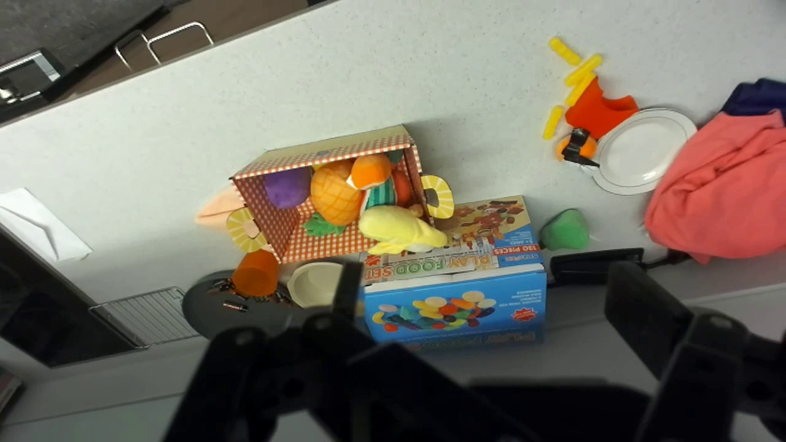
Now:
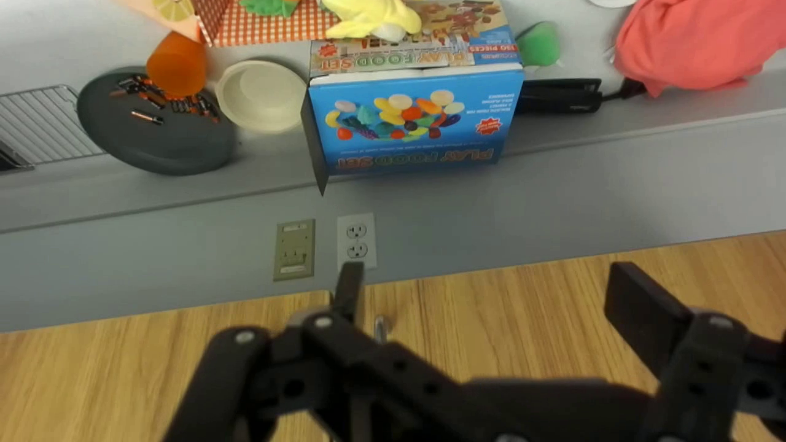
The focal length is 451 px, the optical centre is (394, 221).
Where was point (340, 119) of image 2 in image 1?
[385, 317]
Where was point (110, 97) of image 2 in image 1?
[207, 294]
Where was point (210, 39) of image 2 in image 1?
[280, 258]
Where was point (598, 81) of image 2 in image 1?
[640, 250]
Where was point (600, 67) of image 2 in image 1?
[639, 238]
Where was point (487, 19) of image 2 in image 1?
[511, 220]
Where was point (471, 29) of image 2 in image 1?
[496, 230]
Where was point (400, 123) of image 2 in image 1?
[439, 317]
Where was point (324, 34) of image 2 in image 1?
[368, 249]
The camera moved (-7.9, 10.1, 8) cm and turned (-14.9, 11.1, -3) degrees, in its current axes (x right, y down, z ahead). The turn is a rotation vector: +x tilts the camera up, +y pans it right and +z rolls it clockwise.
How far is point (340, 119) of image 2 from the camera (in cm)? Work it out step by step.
In image 1: (385, 317)
Lens distortion: small
With the camera's turn undone = (385, 317) rotated by (14.9, -11.1, 3) degrees = (295, 196)
Disparity in y = 196 - 119 = 77 px
Pixels from centre = 196 - 221 = -25 px
Depth = (focal length × move down - pixels from centre × move ahead) / disparity = (451 × 10.1 - (-25) × 8) / 77 = (4555.1 - (-200)) / 77 = 4755.1 / 77 = 61.8 cm
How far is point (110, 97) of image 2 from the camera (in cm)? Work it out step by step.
In image 1: (207, 294)
Lens distortion: small
With the camera's turn undone = (207, 294) rotated by (14.9, -11.1, 3) degrees = (94, 164)
Disparity in y = 164 - 97 = 67 px
Pixels from centre = 164 - 221 = -57 px
Depth = (focal length × move down - pixels from centre × move ahead) / disparity = (451 × 10.1 - (-57) × 8) / 67 = (4555.1 - (-456)) / 67 = 5011.1 / 67 = 74.8 cm
